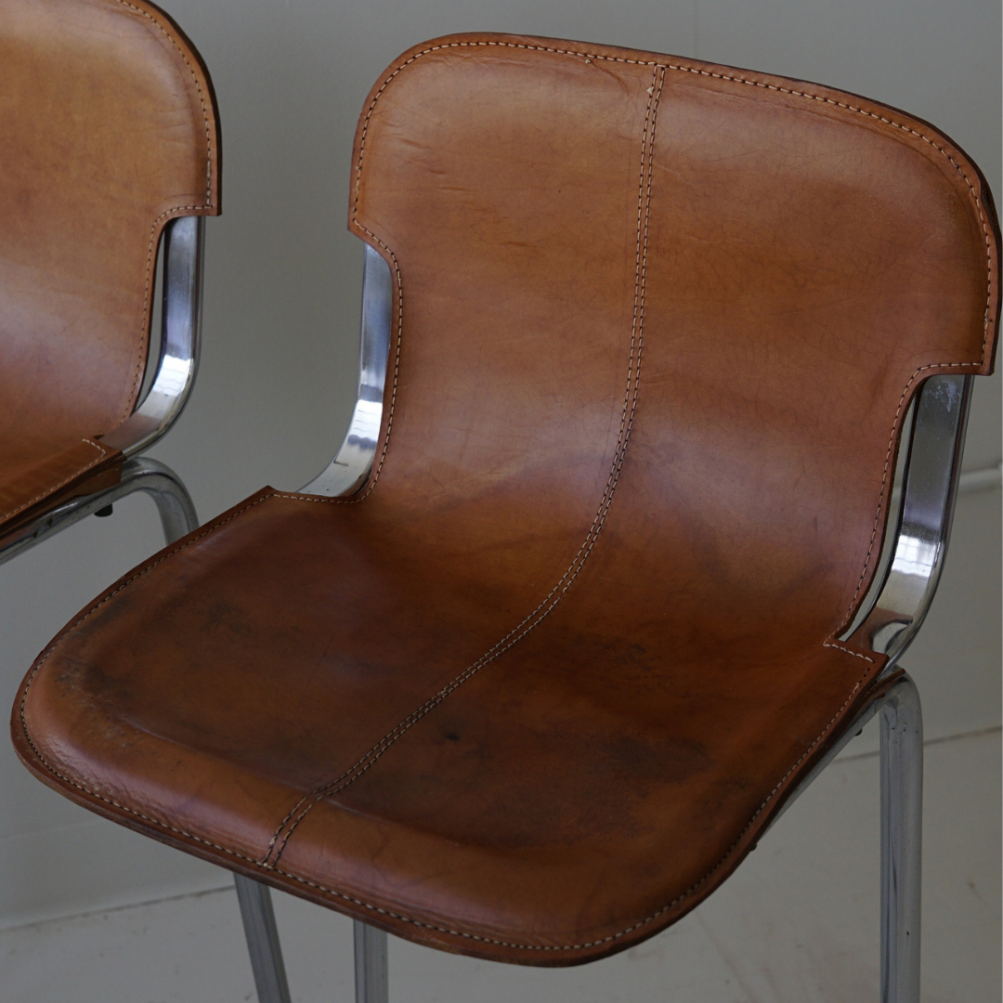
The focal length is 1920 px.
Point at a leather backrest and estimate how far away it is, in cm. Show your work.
Location: (665, 316)
Edges: (359, 161), (895, 436)
Span in the image = √((895 - 359)² + (436 - 161)²) = 602 px
Physical span ≈ 39.0 cm
Distance from the camera = focal length · physical span / span in the image = 1920 · 39.0 / 602 = 124.4 cm
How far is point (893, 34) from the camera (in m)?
1.587
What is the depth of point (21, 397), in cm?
136.6
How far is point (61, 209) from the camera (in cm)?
134.1
